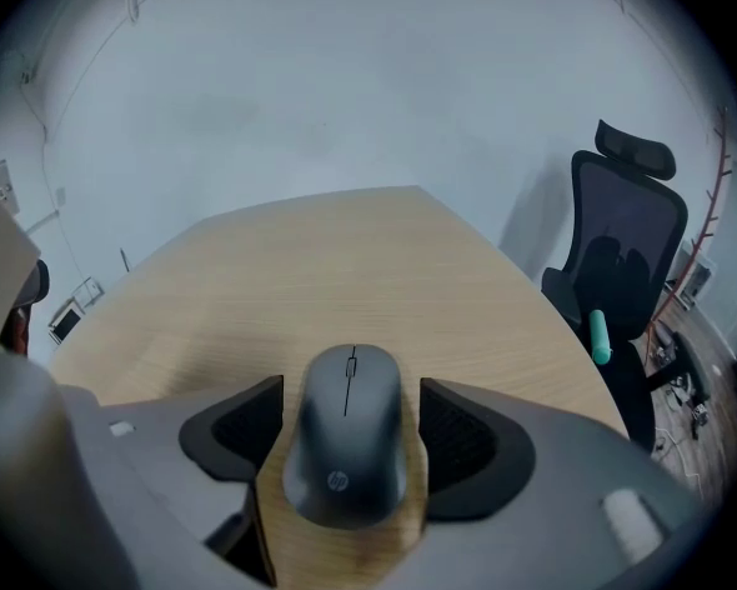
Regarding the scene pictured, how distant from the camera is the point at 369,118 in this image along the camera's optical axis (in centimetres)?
49.3

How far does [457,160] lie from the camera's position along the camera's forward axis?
579 millimetres

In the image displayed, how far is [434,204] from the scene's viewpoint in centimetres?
45.5

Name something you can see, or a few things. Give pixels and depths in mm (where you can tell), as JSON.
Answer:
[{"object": "dark grey computer mouse", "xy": [346, 430]}, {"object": "light wooden table", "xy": [331, 261], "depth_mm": 260}]

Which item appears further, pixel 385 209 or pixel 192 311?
pixel 385 209

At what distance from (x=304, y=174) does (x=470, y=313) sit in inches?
28.18

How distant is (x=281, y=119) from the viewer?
18.47 inches

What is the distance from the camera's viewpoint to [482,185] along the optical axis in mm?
633

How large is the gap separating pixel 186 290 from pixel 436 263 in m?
0.388

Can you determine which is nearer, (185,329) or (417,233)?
(185,329)

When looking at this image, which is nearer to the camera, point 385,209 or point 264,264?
point 264,264

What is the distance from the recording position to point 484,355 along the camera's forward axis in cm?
14.0

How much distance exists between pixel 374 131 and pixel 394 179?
0.183 metres

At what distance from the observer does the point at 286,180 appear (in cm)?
61.2

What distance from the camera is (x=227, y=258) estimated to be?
0.303m

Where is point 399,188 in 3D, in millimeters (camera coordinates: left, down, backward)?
(-114, -383, -622)

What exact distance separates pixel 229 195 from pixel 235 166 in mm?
128

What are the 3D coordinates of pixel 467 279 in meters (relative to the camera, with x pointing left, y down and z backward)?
(-0.120, -0.018, -0.216)
